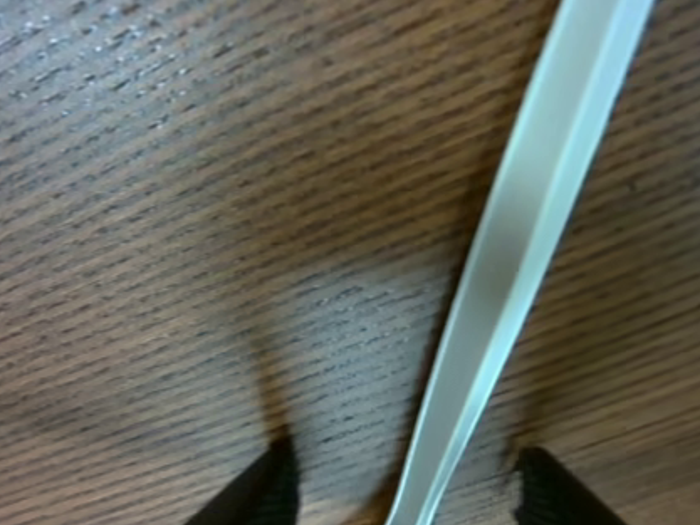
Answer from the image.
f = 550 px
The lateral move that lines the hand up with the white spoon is 2cm right.
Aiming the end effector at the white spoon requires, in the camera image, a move up.
